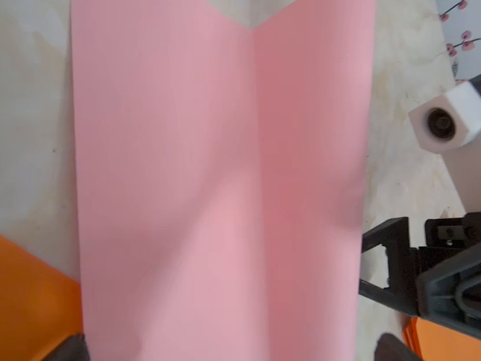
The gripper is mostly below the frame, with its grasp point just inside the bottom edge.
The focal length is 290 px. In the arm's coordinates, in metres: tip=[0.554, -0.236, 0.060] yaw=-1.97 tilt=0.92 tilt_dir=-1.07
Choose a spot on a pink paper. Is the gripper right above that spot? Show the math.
Pink paper: at (220, 113)
Going straight down, the gripper lands at: (176, 329)
Error right in the picture ≈ 0.020 m
Error up in the picture ≈ 0.096 m
Picture right, in the arm's axes = (cos(yaw), sin(yaw)) = (cos(-1.97), sin(-1.97)) = (-0.389, -0.921)
Picture up, in the arm's axes = (-sin(yaw), cos(yaw)) = (0.921, -0.389)
Move = error right * picture right + error up * picture up = 0.020 * (-0.389, -0.921) + 0.096 * (0.921, -0.389) = (0.081, -0.056) m
Target = tip + move = (0.554, -0.236) + (0.081, -0.056) = (0.635, -0.292) m
Distance to move = sqrt(0.081^2 + (-0.056)^2) = 0.098 m
Lined up (within 0.02 m)? 0.098 >= 0.02, so no
